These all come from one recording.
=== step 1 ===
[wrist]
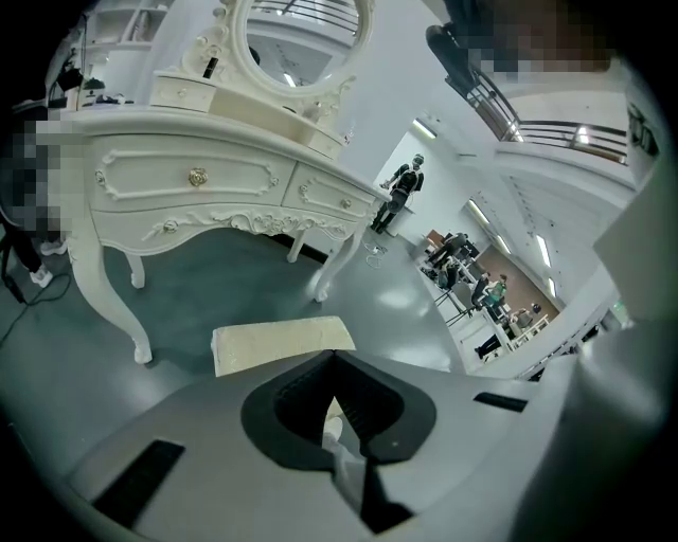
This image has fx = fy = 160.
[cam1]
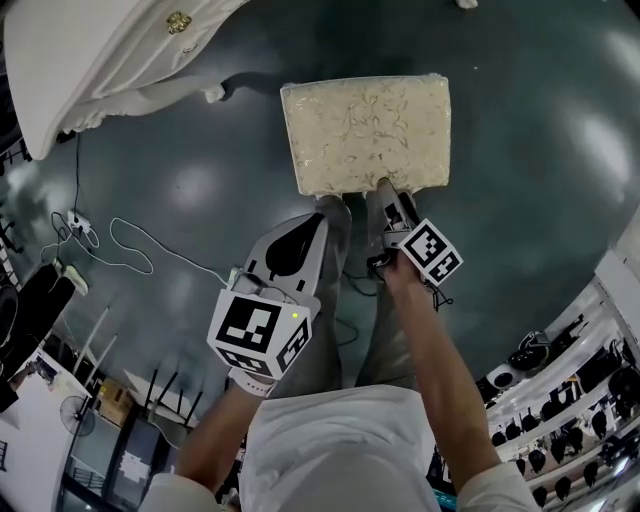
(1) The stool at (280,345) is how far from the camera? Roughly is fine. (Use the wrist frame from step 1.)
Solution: About 34 centimetres
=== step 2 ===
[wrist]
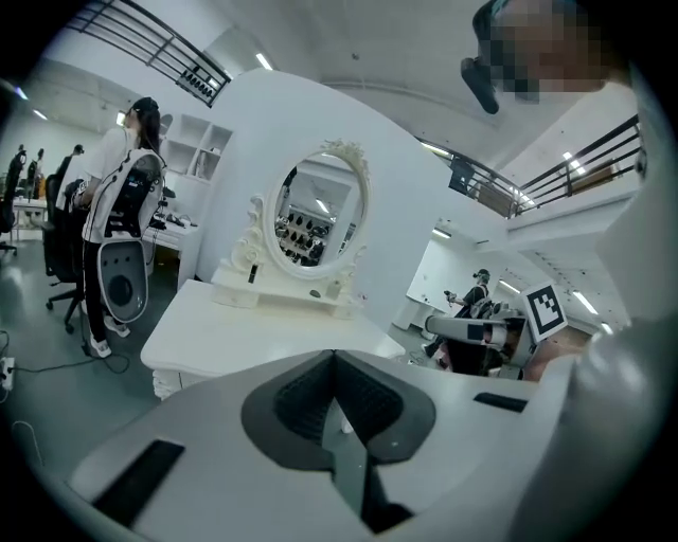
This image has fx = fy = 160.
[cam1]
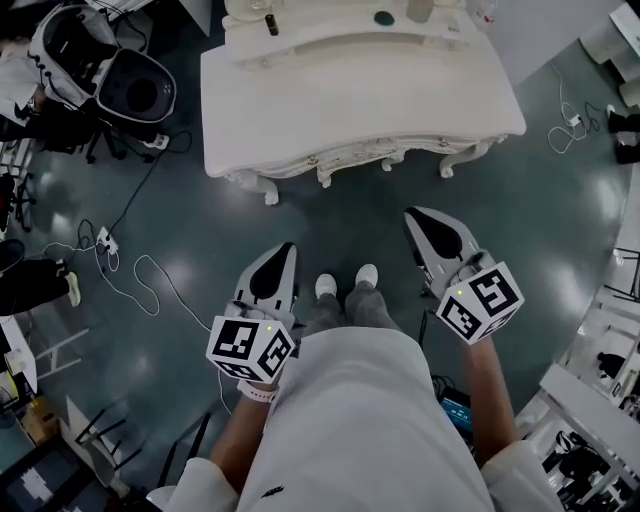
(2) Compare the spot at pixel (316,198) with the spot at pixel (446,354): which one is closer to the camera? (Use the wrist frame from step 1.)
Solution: The spot at pixel (316,198)
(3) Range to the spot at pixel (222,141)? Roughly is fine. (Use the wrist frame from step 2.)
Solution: About 117 centimetres
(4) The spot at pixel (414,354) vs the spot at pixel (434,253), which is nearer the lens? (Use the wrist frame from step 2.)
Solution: The spot at pixel (414,354)
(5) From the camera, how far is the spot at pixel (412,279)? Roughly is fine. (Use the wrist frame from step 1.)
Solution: About 234 centimetres
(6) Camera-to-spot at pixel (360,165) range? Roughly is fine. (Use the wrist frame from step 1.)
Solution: About 85 centimetres
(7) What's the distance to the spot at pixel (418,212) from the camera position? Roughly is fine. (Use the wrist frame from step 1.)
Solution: About 356 centimetres
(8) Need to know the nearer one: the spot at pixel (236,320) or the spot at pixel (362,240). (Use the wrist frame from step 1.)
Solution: The spot at pixel (236,320)
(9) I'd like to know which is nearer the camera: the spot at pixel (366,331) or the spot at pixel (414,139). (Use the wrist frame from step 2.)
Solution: The spot at pixel (366,331)
